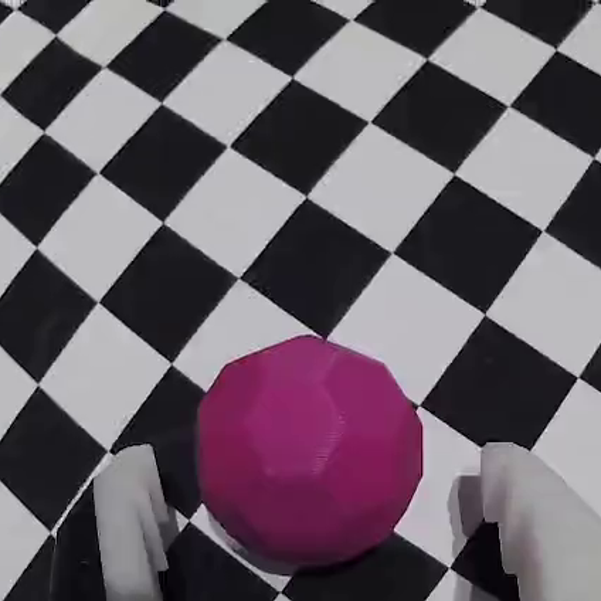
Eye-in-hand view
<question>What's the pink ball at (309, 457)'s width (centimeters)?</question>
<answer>I'd put it at 3.2 cm.</answer>
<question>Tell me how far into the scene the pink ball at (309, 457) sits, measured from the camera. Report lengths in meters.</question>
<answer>0.098 m from the camera.</answer>
